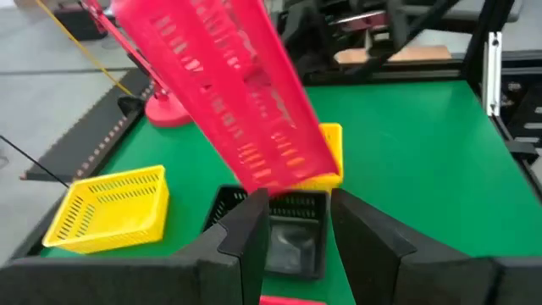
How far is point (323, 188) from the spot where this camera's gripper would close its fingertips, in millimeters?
279

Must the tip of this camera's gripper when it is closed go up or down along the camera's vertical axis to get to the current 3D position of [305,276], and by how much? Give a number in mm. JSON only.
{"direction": "down", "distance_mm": 109}

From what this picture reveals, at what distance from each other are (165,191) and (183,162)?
92mm

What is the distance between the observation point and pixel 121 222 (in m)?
0.44

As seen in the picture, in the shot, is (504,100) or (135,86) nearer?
(504,100)

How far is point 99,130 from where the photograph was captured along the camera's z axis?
2137 millimetres

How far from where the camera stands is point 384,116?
1.752 feet

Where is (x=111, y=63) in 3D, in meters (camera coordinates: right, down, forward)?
(-1.841, -1.048, 3.093)

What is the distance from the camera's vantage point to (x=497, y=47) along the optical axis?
1.650 feet

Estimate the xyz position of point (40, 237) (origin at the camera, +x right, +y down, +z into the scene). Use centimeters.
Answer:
(-36.4, 12.9, 42.4)

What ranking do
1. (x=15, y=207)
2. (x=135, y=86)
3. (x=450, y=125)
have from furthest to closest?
(x=135, y=86) > (x=15, y=207) > (x=450, y=125)

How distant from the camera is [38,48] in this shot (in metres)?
3.72

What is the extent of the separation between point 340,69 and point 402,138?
0.24m

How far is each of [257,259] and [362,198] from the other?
1.174ft

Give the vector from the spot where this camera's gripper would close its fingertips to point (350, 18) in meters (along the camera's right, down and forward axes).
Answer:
(0.052, -0.129, 0.109)

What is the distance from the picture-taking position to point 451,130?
0.48m

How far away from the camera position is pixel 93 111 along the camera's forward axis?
2353 millimetres

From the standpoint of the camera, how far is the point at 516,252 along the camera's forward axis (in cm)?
32.4

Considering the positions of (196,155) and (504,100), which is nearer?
(196,155)

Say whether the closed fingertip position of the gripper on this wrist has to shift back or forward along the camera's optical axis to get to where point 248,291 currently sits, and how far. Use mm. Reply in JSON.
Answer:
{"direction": "back", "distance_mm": 38}

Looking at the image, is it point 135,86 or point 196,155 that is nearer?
point 196,155

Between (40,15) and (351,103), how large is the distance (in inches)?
256.00

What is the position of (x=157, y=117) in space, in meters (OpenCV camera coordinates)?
(-0.253, -0.083, 0.601)

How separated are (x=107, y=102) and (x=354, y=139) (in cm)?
255.4

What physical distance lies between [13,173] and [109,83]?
46.08 inches

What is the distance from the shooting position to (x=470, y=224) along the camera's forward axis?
1.171 ft

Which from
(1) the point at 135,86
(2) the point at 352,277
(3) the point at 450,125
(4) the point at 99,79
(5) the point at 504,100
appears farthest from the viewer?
(4) the point at 99,79
